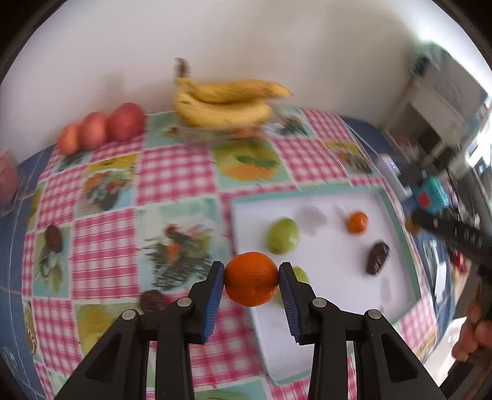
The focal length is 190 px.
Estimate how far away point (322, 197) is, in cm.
27.2
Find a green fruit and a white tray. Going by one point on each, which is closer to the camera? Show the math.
Green fruit: pixel (282, 238), depth ≈ 20.6 cm
White tray: pixel (332, 257), depth ≈ 23.9 cm
Depths: 20.6 < 23.9
Answer: green fruit
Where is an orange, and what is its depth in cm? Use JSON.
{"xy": [251, 275], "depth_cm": 11.3}
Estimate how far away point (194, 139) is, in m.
0.270
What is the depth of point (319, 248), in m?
0.242
